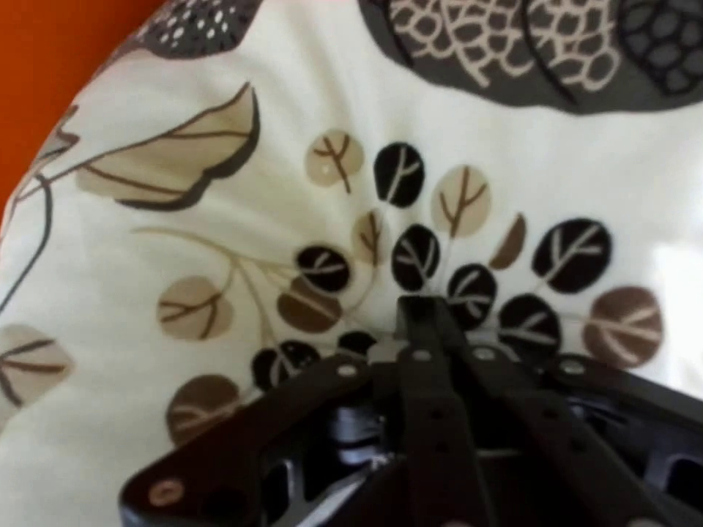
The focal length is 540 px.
**Question:** Quick one: depth of the spot at (12,162)? No need to be exact.
**Answer:** It's roughly 42cm from the lens.

**Question:** What's the depth of the spot at (288,386) in this frame? No need to be exact.
**Answer:** About 11cm from the camera.

**Question:** Which sits in front relative to the camera, the spot at (698,288) or the spot at (417,439)?
**Answer:** The spot at (417,439), by the look of it.

**Question:** Is the camera closer to the spot at (211,462) than to the spot at (532,214)?
**Answer:** yep

**Question:** Could you check if the spot at (575,344) is closer to the camera than 34cm?
**Answer:** yep

